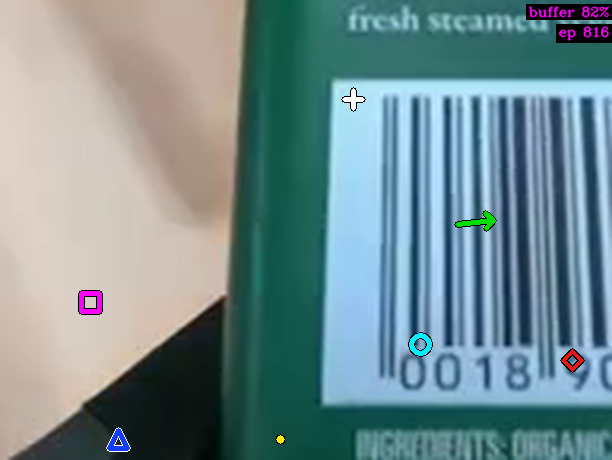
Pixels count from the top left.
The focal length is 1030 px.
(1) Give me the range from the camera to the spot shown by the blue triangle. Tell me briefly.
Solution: Roughly 7.5 centimeters from the viewpoint.
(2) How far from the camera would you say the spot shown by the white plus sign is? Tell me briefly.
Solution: It's 7.6 centimeters away.
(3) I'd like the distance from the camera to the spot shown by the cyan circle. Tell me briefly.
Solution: 7.0 centimeters, roughly.
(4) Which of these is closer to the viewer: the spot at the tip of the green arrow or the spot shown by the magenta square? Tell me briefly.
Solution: The spot at the tip of the green arrow is the nearer one.
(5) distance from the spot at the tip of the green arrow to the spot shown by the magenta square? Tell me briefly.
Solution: It comes to 22.1 centimeters.
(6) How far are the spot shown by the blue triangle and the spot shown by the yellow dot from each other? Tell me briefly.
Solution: Roughly 1.3 centimeters.
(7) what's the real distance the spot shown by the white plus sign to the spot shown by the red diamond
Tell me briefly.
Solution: My estimate is 2.5 centimeters.
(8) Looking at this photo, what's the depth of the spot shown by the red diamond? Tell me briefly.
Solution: Depth: 6.8 centimeters.
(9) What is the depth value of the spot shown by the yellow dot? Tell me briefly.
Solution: Around 6.9 centimeters.
